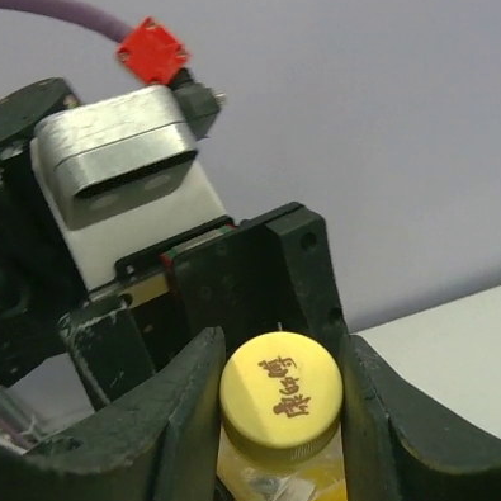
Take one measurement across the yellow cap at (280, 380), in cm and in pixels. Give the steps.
Actual size ~ 3.1 cm
Endpoints: (280, 331), (280, 463)
Apparent size = 463 - 331 = 132 px
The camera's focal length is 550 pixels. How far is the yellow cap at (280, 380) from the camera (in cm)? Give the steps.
Depth = focal length * actual size / apparent size = 550 * 3.1 / 132 = 12.9 cm
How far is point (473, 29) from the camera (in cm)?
57.4
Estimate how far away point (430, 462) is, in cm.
6.4
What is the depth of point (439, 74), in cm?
59.6
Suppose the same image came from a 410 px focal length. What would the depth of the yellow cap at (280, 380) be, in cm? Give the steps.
Depth = focal length * actual size / apparent size = 410 * 3.1 / 132 = 9.6 cm
